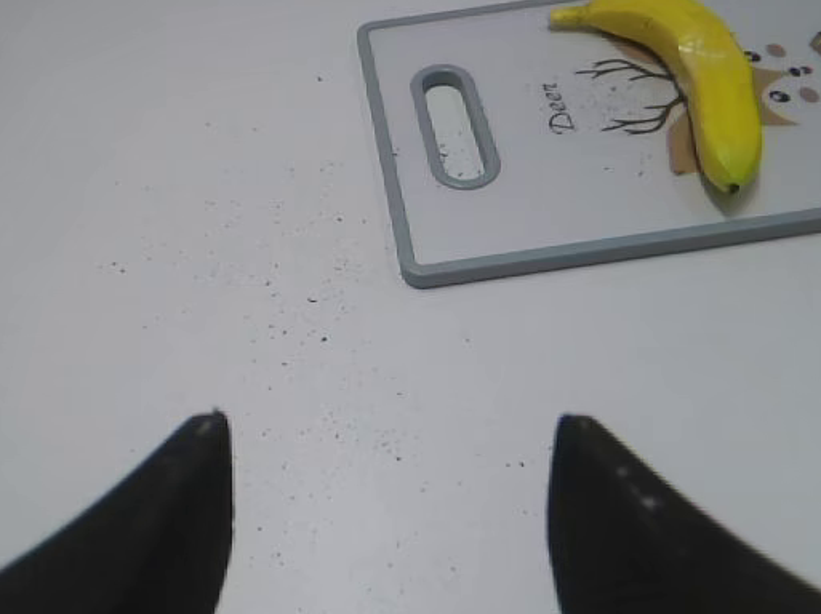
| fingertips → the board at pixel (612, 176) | 352 mm |
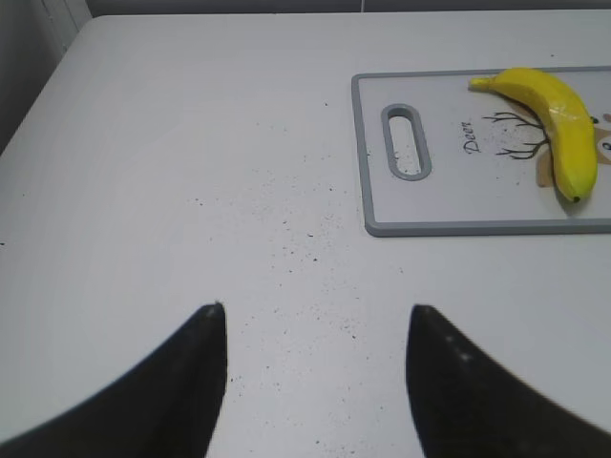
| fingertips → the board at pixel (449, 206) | 323 mm |
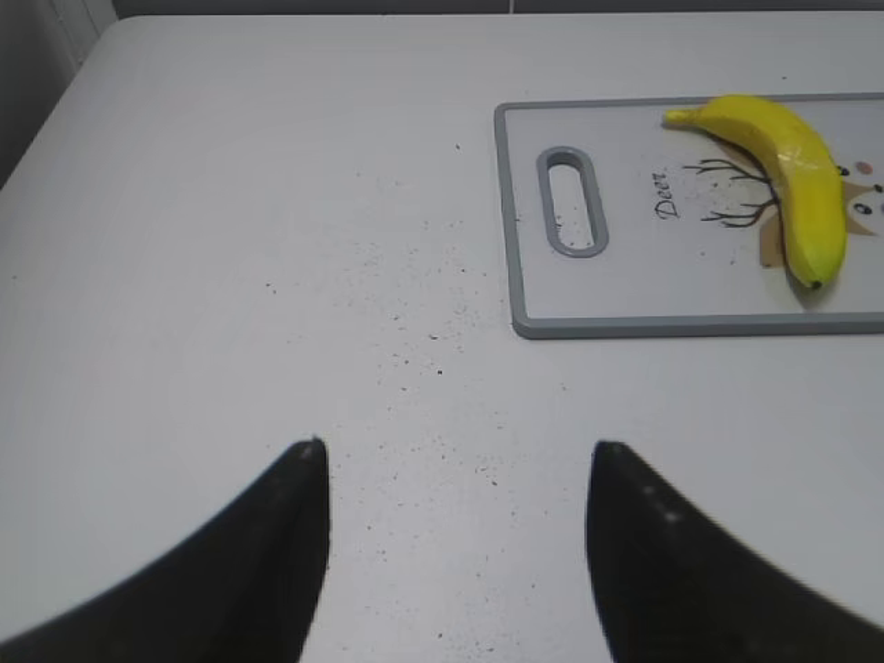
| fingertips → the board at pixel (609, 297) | 315 mm |
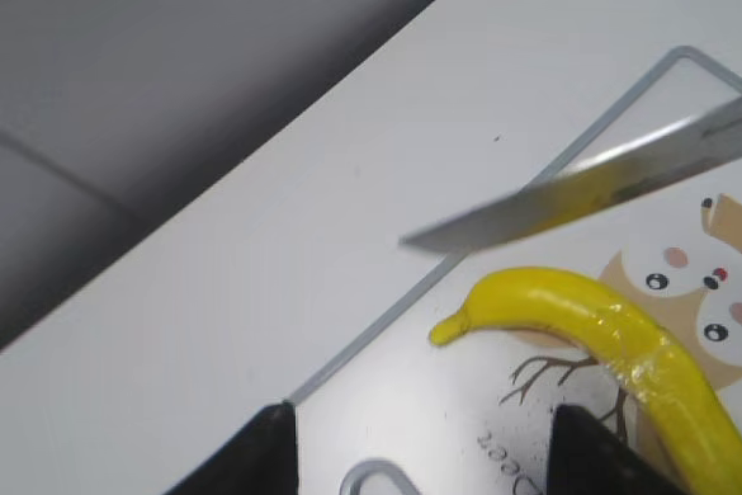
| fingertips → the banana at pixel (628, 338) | 208 mm |
